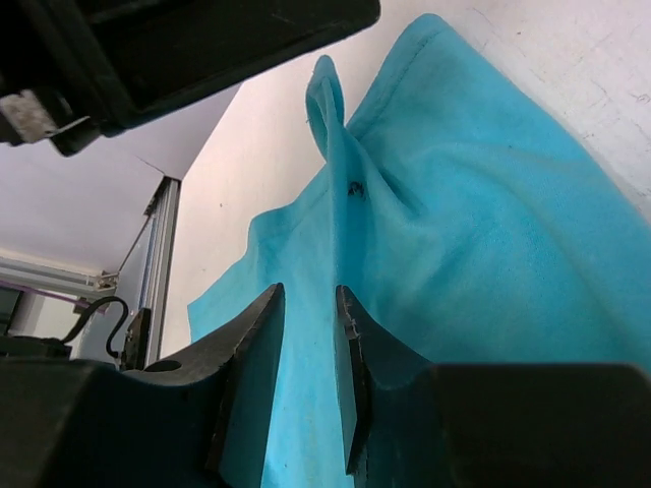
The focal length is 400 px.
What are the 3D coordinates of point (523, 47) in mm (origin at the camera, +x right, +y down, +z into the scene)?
(75, -77, 150)

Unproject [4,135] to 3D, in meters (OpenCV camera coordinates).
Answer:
(-0.065, -0.023, 0.080)

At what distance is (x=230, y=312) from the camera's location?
294 millimetres

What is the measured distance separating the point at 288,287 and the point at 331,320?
0.049 meters

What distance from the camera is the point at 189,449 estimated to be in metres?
0.057

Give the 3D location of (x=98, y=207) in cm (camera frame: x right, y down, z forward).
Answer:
(-36.8, -6.8, 63.9)

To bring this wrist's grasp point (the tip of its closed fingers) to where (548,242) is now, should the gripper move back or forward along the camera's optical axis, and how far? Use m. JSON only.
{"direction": "back", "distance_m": 0.032}

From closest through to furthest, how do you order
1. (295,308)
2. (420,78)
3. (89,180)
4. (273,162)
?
(420,78)
(295,308)
(273,162)
(89,180)

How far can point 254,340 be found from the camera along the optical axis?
0.093m

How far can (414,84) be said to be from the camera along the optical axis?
0.186 m

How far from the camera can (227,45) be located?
0.109m

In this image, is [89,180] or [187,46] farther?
[89,180]

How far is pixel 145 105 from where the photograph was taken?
10.0cm

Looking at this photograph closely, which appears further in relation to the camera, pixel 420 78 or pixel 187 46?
pixel 420 78

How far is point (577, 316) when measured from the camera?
10.6 centimetres

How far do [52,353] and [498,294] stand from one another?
44.3 centimetres

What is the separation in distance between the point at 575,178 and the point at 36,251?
0.819 metres

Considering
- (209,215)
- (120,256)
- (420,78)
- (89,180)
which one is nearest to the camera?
(420,78)

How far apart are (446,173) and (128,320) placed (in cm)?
54.5

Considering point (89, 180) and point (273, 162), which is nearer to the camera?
point (273, 162)

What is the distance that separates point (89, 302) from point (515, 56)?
2.650 feet

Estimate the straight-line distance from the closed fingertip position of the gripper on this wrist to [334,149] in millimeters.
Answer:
71

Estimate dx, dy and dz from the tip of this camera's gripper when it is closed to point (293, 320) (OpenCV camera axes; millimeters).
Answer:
(-12, 22, 71)

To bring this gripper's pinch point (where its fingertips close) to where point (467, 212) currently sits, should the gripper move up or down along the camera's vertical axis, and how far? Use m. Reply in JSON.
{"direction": "up", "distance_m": 0.030}

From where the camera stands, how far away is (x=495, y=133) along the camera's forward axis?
0.144 m

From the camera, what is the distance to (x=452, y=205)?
15.0cm

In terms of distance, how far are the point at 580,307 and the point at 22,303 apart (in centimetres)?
262.8
